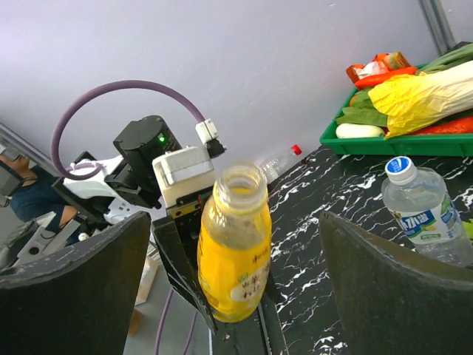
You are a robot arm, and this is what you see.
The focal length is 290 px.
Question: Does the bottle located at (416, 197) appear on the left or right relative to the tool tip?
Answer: Right

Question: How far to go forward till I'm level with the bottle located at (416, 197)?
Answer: 12 centimetres

